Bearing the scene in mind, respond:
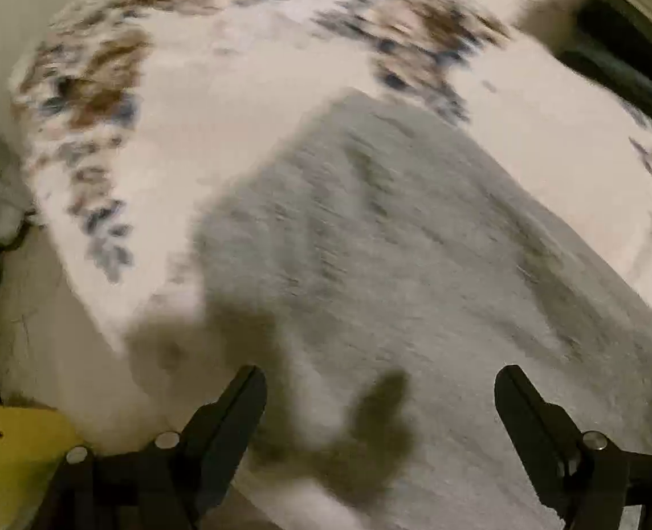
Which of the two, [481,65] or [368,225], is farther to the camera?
[481,65]

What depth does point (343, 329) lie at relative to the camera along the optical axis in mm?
226

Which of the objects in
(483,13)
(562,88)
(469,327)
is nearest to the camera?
(469,327)

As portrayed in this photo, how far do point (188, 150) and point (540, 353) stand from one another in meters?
0.34

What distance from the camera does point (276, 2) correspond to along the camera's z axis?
357 millimetres

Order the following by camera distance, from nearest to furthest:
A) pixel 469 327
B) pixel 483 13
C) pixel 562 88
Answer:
pixel 469 327 < pixel 562 88 < pixel 483 13

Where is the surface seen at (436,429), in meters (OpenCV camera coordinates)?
(0.068, 0.106, 0.197)

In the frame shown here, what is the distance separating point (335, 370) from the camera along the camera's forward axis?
0.713 ft

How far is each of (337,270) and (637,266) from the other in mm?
255

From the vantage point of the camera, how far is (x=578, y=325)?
0.657 feet

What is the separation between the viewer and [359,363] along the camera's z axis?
21.7 centimetres

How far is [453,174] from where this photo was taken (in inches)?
9.72

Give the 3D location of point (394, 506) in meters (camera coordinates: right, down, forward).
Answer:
(0.038, 0.155, 0.181)

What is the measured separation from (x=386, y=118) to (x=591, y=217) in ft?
0.63

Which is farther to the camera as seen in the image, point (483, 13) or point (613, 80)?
point (483, 13)

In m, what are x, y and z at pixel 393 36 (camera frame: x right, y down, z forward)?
(0.063, -0.246, 0.310)

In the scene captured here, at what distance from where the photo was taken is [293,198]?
251mm

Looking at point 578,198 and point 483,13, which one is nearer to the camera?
point 578,198

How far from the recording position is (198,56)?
1.112 ft

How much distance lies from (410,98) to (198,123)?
0.20 meters

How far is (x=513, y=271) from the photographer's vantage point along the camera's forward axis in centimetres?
22.0

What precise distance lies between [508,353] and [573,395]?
0.06 meters

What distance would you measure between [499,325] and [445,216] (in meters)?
0.09
